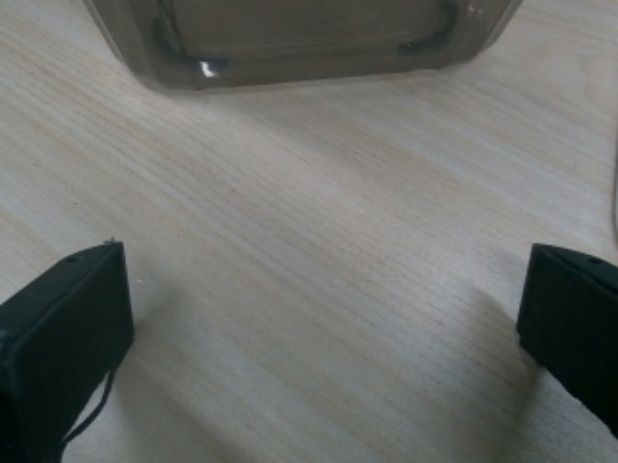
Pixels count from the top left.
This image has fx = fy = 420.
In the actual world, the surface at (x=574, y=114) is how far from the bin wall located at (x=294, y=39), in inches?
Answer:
roughly 3.6 inches
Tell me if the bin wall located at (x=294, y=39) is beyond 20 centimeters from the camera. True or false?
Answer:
false
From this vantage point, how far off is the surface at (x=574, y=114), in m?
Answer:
Its depth is about 0.133 meters.
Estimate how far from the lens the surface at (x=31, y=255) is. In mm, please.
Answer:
Its depth is about 104 millimeters.
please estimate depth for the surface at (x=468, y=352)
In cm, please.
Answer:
About 9.8 centimeters from the camera.
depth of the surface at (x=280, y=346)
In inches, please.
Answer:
The camera is 3.8 inches from the surface at (x=280, y=346).
